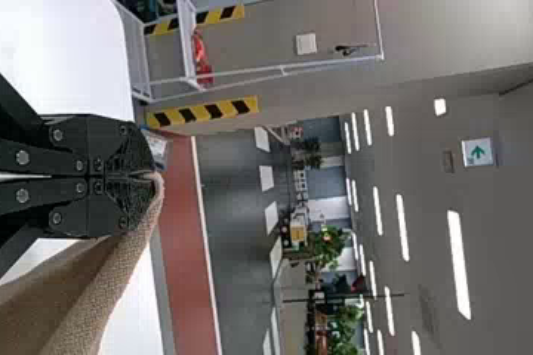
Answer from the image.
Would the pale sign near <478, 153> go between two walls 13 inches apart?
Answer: Yes
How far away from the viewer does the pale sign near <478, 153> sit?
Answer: Roughly 2734 millimeters from the viewpoint.
